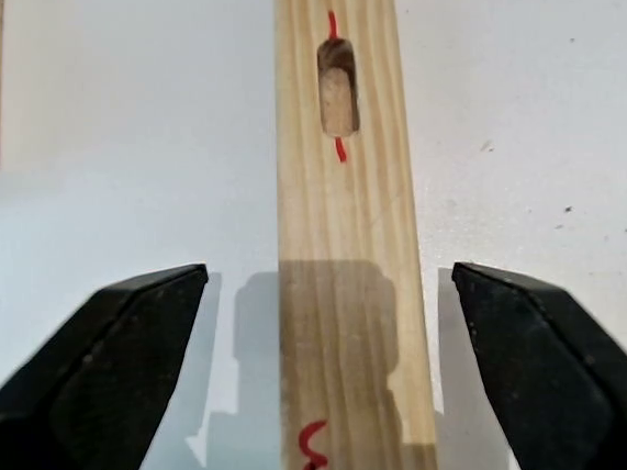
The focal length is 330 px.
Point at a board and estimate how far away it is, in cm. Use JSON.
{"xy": [357, 417], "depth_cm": 8.5}
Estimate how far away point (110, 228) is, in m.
0.130
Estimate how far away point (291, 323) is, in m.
0.089
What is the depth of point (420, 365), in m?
0.087
